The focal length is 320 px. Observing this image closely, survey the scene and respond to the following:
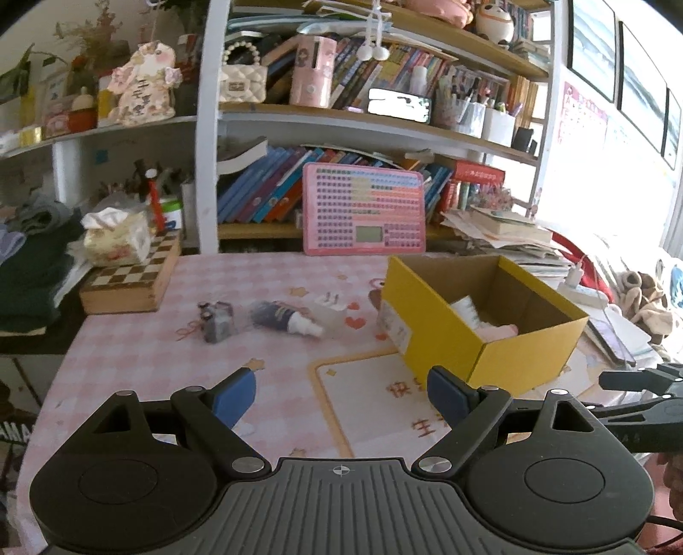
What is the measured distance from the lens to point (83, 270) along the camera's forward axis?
444 mm

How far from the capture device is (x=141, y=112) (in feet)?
1.512

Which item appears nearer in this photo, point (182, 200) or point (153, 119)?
point (153, 119)

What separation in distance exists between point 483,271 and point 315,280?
1.025ft

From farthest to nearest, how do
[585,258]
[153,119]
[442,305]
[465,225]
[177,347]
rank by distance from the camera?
[585,258] → [465,225] → [153,119] → [177,347] → [442,305]

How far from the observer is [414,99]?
64.8 centimetres

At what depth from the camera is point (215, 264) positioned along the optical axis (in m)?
0.619

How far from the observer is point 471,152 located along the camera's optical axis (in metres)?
1.022

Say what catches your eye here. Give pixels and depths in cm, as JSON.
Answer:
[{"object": "tabletop", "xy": [140, 363], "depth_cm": 35.2}, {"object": "mat", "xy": [367, 384], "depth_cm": 38.2}, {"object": "white cap", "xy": [300, 325], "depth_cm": 44.0}, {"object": "plush toy", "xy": [143, 83], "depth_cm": 43.2}, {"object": "yellow box", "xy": [395, 322], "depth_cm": 44.9}]

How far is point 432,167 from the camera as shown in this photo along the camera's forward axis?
2.793ft

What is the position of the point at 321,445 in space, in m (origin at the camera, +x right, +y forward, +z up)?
(-0.022, 0.297, -0.152)

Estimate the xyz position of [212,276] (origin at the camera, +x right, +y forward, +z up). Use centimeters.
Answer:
(-25.2, 58.0, 3.7)

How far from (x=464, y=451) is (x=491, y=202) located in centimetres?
98.2

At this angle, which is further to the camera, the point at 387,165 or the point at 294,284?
the point at 387,165

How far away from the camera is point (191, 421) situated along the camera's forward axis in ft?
0.245

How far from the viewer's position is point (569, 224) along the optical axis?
1297 millimetres

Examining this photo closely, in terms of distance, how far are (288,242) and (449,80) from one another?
0.612 metres

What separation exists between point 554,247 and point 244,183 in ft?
2.654
